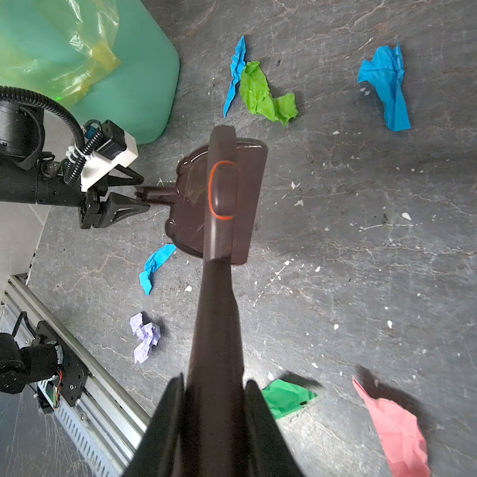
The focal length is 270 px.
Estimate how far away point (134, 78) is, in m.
0.402
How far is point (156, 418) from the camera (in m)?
0.070
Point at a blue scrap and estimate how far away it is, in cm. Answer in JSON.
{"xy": [381, 72], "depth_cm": 29.2}
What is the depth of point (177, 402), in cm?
7.6
